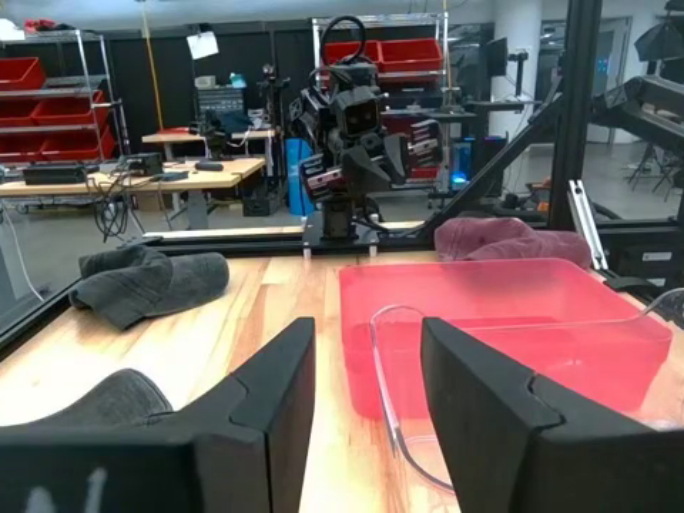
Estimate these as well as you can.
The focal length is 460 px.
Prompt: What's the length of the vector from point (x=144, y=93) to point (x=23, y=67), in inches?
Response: 47.8 in

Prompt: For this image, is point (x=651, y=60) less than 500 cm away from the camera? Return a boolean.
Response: true

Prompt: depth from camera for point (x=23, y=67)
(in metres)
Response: 4.246 m

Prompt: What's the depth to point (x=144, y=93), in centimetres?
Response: 421.6 cm

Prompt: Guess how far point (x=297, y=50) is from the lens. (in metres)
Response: 3.984 m

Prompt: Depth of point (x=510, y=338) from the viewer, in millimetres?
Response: 348 mm

